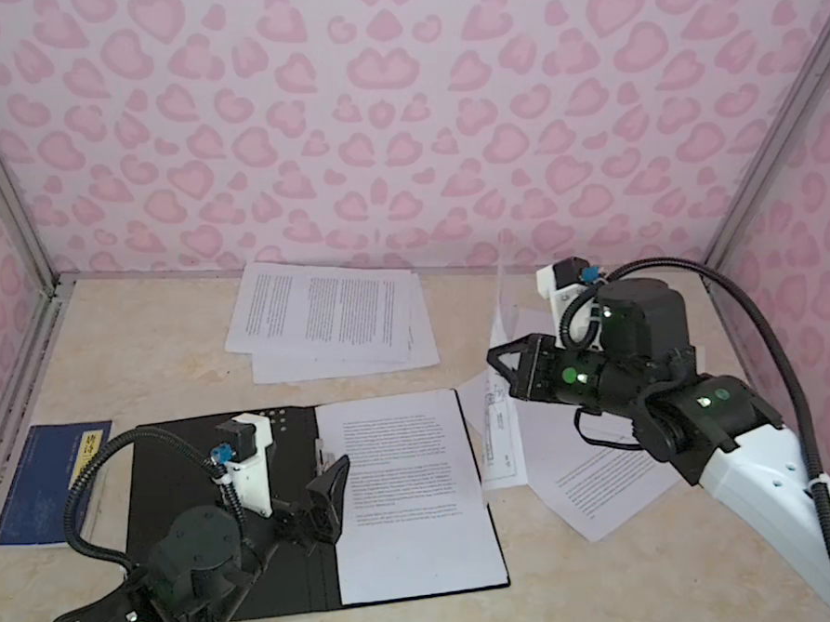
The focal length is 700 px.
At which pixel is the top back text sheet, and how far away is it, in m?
(277, 311), 1.180 m
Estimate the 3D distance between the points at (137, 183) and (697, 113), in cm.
87.0
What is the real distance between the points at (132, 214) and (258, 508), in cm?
68.7
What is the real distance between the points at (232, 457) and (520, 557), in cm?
47.0
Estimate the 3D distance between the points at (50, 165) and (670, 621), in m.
1.088
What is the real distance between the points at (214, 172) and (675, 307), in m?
0.765
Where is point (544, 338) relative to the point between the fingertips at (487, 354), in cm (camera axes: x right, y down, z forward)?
3.3, -1.9, -10.5
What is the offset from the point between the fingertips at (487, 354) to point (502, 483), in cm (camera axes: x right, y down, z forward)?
0.8, 13.6, -3.6
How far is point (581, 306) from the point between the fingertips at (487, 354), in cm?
14.3
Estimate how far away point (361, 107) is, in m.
1.032
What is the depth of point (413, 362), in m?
1.108
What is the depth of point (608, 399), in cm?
63.1
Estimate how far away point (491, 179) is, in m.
1.129
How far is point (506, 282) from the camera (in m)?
1.226
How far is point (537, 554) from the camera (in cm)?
90.3
